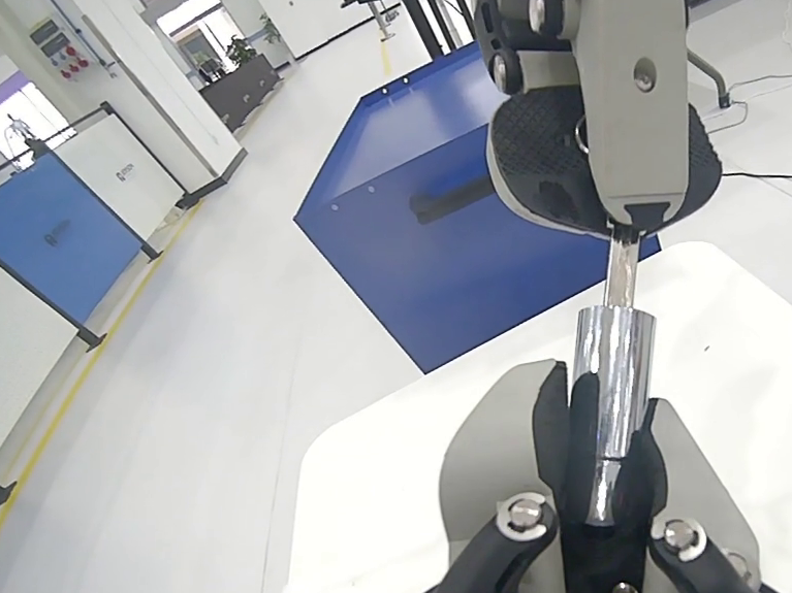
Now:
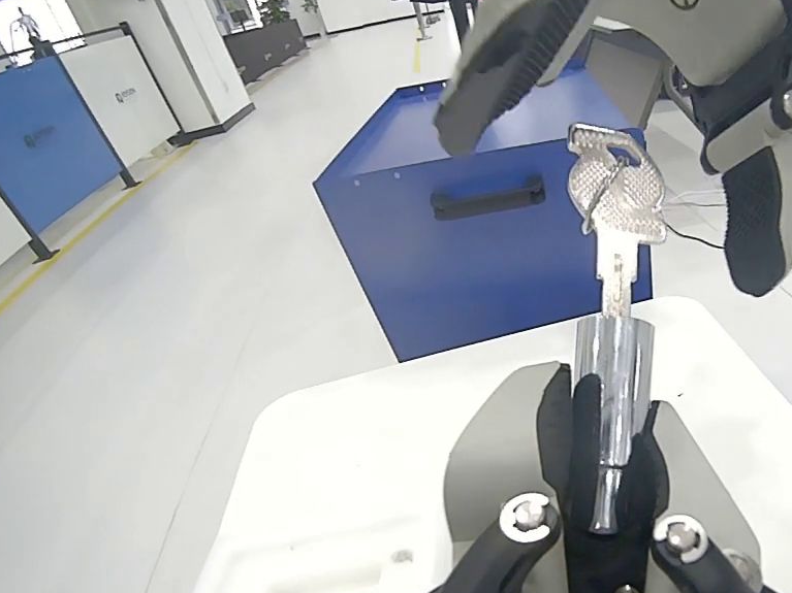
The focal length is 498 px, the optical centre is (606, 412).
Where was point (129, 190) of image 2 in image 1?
[154, 261]
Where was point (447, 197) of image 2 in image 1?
[426, 198]
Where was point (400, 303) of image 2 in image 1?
[408, 316]
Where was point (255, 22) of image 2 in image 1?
[226, 67]
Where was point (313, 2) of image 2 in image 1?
[274, 32]
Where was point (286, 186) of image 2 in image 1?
[293, 221]
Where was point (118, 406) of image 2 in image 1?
[194, 467]
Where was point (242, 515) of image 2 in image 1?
[305, 556]
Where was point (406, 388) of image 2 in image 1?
[431, 399]
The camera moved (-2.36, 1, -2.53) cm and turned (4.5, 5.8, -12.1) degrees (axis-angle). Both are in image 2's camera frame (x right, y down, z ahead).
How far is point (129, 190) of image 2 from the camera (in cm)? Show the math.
Match in image 1: (154, 261)
Lens distortion: too large to triangulate
Estimated depth ≈ 383.0 cm
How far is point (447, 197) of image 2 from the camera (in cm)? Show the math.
Match in image 1: (426, 198)
Lens distortion: small
Without the rotation = (426, 198) rotated by (-4.5, -5.8, 12.1) degrees = (420, 198)
Parallax in x = 420 - 447 = -27 px
Pixels from centre = 420 - 606 = -186 px
Depth = (focal length × move right - pixels from centre × move ahead) / parallax = (498 × (-2.36) - (-186) × (-2.53)) / (-27) = (-1175.28 - 470.58) / (-27) = -1645.86 / (-27) = 61.0 cm
